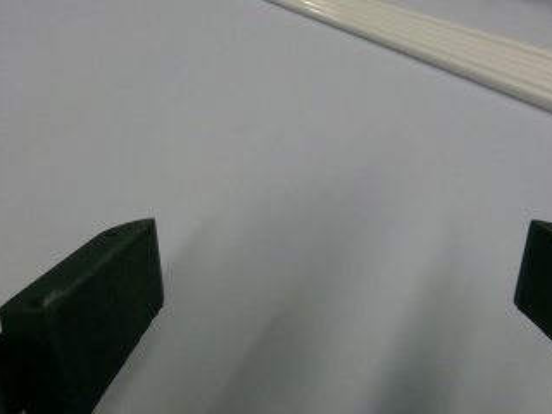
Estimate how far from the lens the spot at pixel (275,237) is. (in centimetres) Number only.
15.2
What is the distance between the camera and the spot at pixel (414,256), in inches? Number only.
5.7
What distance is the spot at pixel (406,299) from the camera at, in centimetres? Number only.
13.6
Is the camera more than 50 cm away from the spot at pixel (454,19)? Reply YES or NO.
NO
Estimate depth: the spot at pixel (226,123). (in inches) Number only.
7.4
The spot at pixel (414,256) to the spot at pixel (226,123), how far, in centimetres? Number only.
10.8
